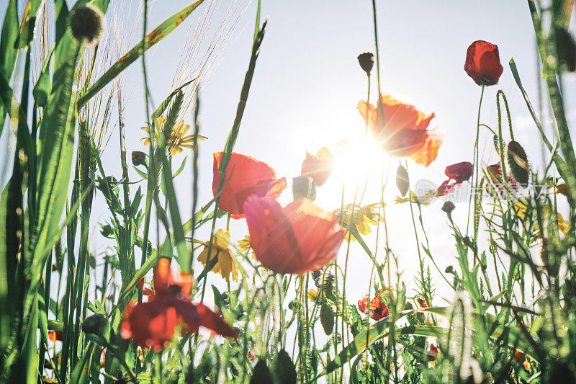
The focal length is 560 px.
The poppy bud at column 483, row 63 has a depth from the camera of 37.7 cm.
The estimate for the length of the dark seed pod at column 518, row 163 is 2.2 cm.
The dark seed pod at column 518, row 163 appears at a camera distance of 23.7 cm.
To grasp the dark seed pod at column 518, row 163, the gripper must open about 0.9 cm.
